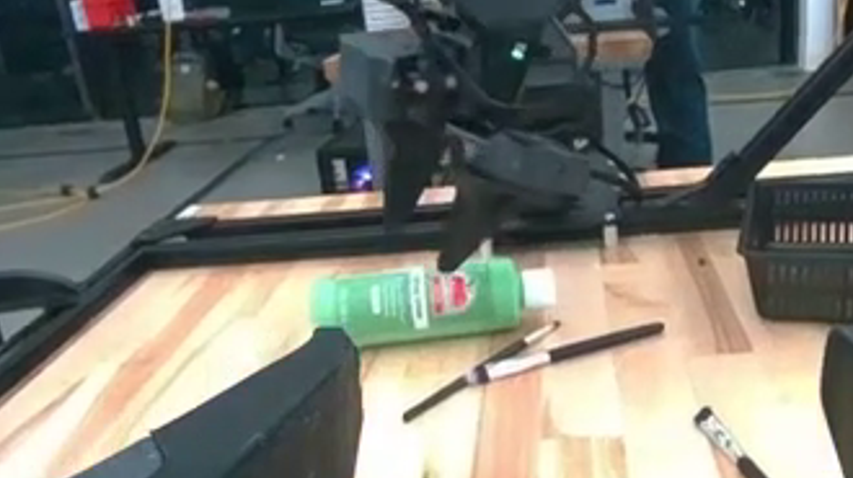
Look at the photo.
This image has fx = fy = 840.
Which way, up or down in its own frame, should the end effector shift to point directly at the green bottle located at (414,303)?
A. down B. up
A
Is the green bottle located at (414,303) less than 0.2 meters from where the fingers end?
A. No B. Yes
A
